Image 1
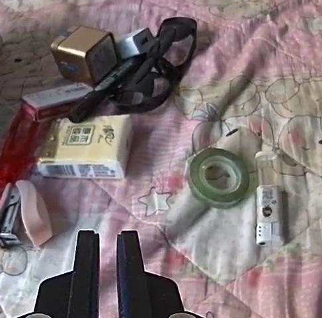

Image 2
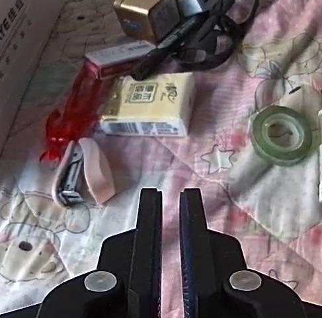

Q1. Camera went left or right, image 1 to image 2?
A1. Left

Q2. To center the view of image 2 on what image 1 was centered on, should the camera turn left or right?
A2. Right

